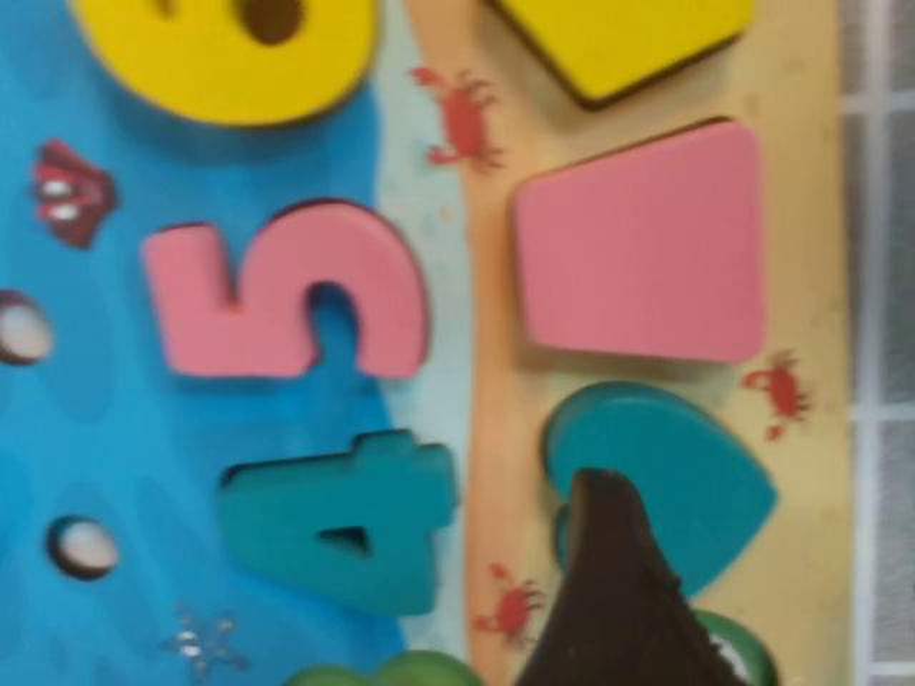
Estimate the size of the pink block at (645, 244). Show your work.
Physical size ≈ 3.3 cm
Edges: (518, 249), (763, 241)
Size in the image = √((763 - 518)² + (249 - 241)²) = 245 px
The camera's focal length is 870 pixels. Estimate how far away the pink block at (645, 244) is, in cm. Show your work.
Depth = focal length · physical size / size in the image = 870 · 3.3 / 245 = 11.7 cm
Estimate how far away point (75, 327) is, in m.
0.136
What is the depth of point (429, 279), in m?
0.130
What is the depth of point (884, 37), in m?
0.123
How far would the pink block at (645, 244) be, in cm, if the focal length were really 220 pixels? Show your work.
Depth = focal length · physical size / size in the image = 220 · 3.3 / 245 = 3.0 cm
